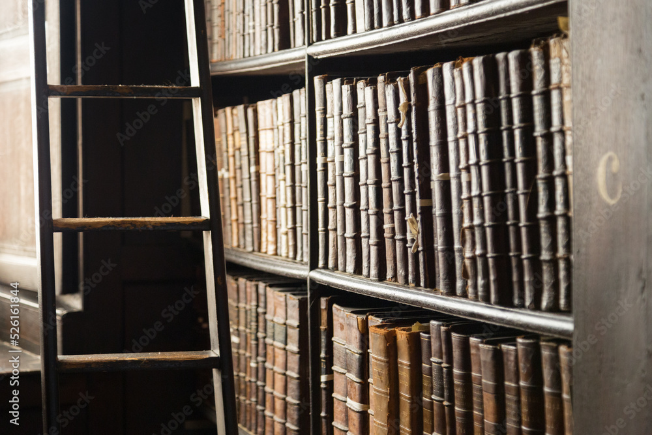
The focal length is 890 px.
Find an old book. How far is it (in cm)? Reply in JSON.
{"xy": [561, 175], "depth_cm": 120.3}
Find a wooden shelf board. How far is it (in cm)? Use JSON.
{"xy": [450, 304], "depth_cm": 135.6}
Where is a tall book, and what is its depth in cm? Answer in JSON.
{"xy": [544, 174], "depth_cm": 122.0}
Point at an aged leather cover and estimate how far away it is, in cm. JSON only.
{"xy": [526, 173], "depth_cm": 124.7}
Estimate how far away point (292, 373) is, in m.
1.73
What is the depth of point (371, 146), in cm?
151.4
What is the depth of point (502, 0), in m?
1.25
